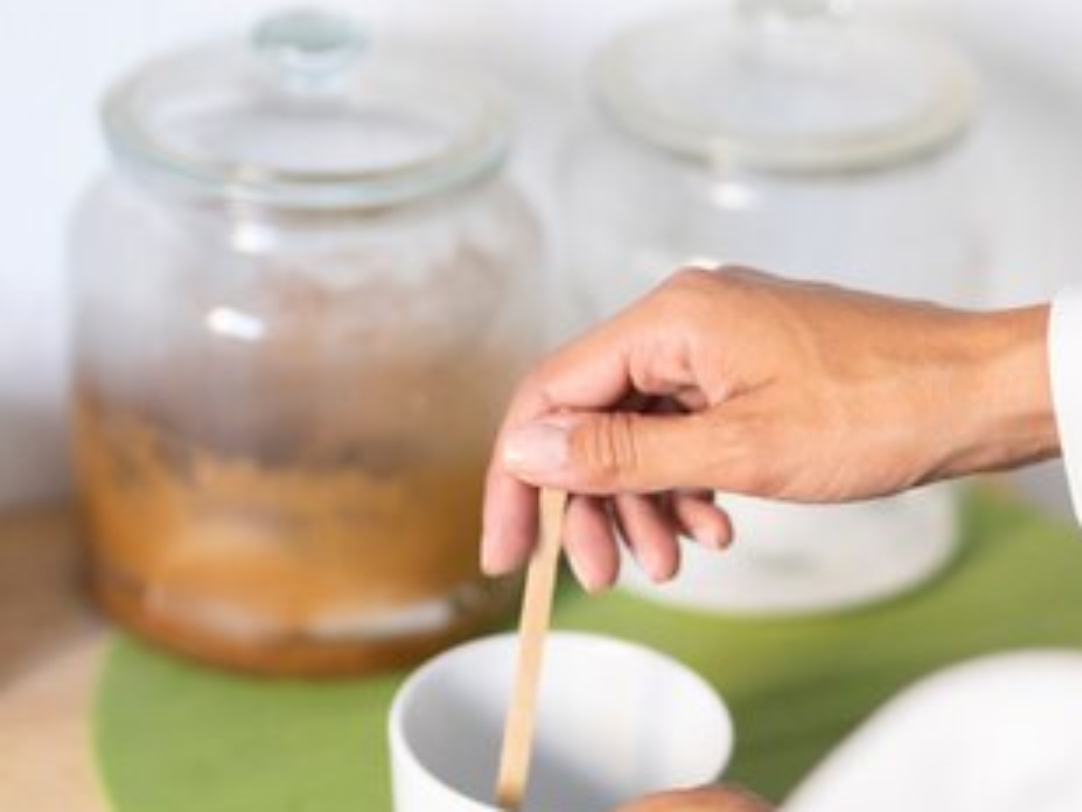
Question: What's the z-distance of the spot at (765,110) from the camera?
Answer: 164 cm.

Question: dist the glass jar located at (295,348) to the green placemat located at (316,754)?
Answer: That's roughly 14 cm.

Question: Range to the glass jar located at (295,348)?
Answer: 154 cm.

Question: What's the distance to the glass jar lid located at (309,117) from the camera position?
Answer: Roughly 156 cm from the viewpoint.

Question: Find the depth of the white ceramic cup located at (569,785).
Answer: About 149 cm.

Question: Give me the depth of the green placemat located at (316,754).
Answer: I'd estimate 155 cm.

